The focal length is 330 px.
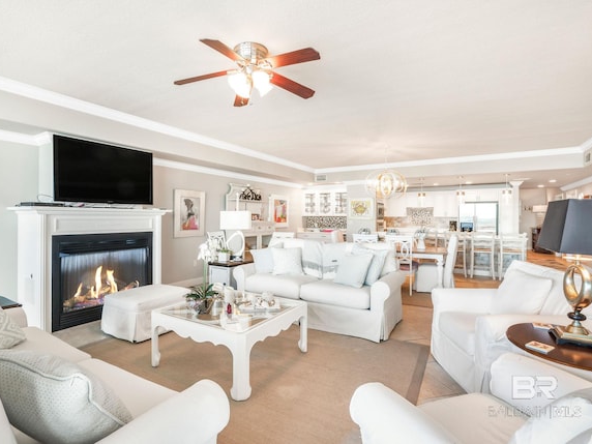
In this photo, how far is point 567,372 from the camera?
1590 millimetres

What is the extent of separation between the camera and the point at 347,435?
1.91 m

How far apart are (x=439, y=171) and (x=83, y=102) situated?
20.1ft

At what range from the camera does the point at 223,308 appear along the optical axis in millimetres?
2838

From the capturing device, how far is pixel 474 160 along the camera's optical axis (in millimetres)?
6451

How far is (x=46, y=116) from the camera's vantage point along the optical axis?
3.30 metres

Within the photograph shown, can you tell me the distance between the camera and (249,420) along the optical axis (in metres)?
2.03

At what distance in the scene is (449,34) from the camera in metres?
2.31

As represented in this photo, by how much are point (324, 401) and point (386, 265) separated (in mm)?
2010

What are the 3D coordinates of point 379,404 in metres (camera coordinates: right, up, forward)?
(0.29, -0.64, 1.18)

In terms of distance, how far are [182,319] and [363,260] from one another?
80.5 inches

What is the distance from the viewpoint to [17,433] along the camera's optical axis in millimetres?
1133

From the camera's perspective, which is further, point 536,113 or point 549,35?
point 536,113

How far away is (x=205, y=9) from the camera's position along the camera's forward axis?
6.61 feet

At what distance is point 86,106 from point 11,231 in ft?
5.36

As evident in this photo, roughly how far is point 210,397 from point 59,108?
361 cm

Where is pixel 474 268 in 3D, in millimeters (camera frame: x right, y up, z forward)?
(3920, -1026, 7399)

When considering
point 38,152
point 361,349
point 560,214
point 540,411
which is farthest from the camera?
point 38,152

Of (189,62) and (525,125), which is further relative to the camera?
(525,125)

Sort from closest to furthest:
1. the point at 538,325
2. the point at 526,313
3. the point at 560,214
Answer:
the point at 560,214, the point at 538,325, the point at 526,313

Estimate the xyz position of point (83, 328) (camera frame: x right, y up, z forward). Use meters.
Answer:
(-2.41, -1.21, 3.65)

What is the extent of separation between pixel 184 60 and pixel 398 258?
4272mm

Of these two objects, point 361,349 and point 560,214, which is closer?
point 560,214
